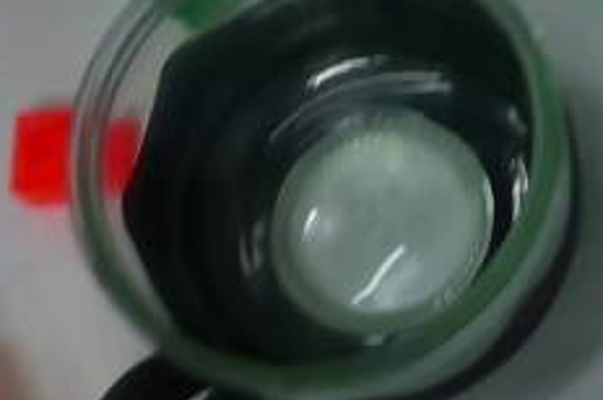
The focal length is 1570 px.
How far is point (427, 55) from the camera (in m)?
0.265
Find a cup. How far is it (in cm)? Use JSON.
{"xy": [336, 237], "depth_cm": 27.4}
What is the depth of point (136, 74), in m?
0.248
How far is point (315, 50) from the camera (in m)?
0.267
